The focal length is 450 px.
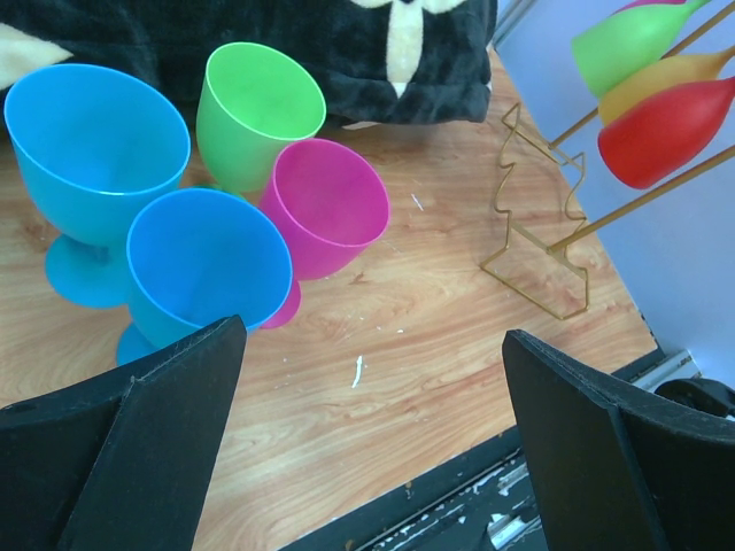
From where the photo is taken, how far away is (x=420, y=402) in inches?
17.91

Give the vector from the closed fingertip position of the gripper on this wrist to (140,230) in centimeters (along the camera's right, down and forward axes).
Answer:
(-12.0, -4.4, 8.0)

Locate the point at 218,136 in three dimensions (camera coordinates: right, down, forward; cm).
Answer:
(-10.3, -9.4, 29.3)

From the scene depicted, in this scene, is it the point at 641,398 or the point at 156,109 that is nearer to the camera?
the point at 641,398

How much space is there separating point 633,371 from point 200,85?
0.686 m

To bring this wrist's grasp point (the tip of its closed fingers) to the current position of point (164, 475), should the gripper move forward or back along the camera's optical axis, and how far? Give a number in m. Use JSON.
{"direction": "back", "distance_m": 0.053}

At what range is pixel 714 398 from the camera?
45.5cm

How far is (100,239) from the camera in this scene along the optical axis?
25.9 centimetres

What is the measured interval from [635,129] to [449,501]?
0.393 meters

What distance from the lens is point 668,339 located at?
0.784 m

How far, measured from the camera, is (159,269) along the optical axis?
0.905 feet

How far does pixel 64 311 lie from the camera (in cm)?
33.3

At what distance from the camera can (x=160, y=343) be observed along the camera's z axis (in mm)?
239

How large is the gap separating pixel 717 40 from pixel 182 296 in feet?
2.736

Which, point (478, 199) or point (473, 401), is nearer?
point (473, 401)

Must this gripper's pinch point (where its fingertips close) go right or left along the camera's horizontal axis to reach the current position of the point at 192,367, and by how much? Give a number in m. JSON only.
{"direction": "left", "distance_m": 0.044}

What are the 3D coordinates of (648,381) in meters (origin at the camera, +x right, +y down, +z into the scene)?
(0.416, 0.155, 0.674)

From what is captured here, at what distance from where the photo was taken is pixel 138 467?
8.6 cm

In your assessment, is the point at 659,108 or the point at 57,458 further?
the point at 659,108

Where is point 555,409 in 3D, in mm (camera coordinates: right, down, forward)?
(43, 31, 107)

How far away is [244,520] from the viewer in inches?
13.12

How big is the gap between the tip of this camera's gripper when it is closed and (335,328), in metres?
0.296

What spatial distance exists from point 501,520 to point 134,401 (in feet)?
1.483

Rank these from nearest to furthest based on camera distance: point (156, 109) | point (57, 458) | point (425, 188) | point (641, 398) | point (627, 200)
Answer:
1. point (57, 458)
2. point (641, 398)
3. point (156, 109)
4. point (425, 188)
5. point (627, 200)

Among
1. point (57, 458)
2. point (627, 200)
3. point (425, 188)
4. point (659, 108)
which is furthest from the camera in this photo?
point (627, 200)

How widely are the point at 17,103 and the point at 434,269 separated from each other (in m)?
0.417

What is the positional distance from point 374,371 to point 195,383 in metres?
0.341
